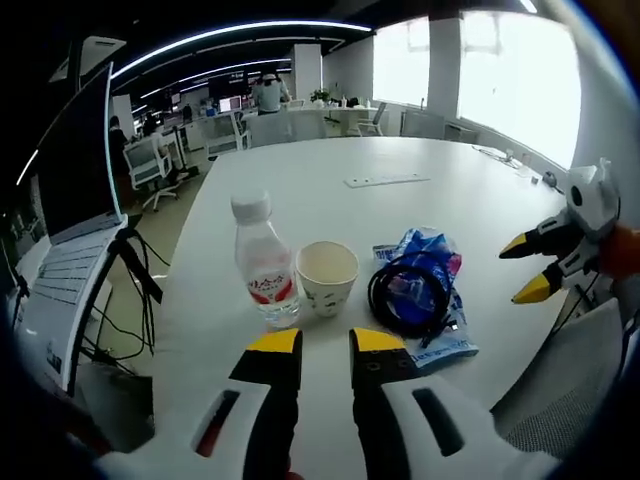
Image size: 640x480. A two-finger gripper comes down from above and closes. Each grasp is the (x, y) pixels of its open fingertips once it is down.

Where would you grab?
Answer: [[234, 245], [285, 216]]

